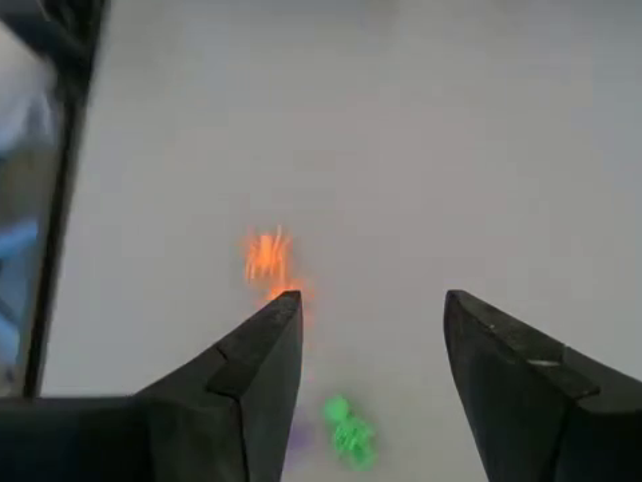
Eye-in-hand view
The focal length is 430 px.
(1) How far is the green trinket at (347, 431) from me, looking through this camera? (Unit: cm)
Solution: About 21.7 centimeters.
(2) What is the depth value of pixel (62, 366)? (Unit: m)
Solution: About 0.232 meters.
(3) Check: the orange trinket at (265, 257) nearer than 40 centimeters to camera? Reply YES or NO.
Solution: YES.
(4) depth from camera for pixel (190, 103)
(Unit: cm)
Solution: About 26.5 centimeters.
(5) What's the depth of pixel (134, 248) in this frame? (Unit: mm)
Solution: About 246 millimeters.
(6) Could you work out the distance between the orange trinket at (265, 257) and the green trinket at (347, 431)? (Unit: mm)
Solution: About 100 millimeters.
